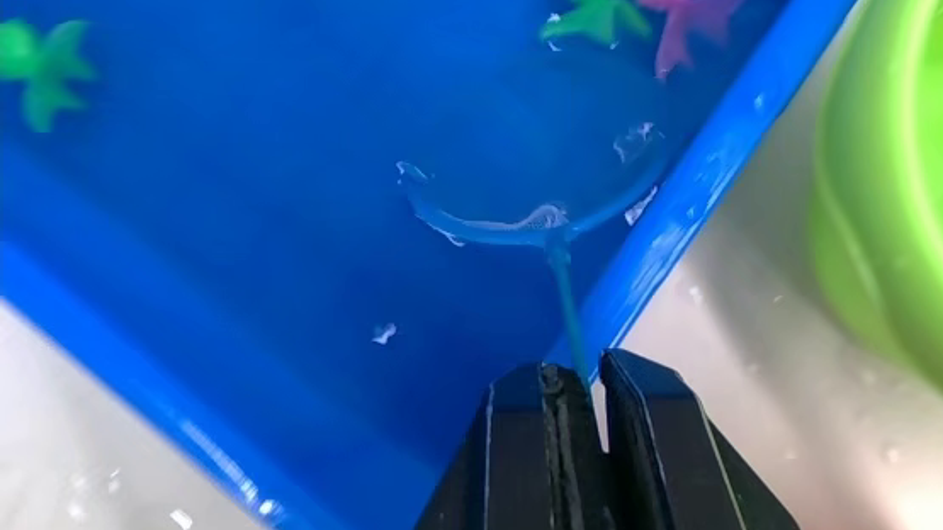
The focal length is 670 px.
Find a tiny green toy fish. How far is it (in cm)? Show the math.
Pixel: (39, 60)
Opposite edges: (48, 34), (48, 131)
Apparent size = 131 - 34 = 97 px
True size ≈ 2.8 cm
Depth = focal length × true size / apparent size = 670 × 2.8 / 97 = 19.3 cm
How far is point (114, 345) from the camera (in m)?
0.12
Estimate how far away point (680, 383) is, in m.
0.08
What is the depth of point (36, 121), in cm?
19.1
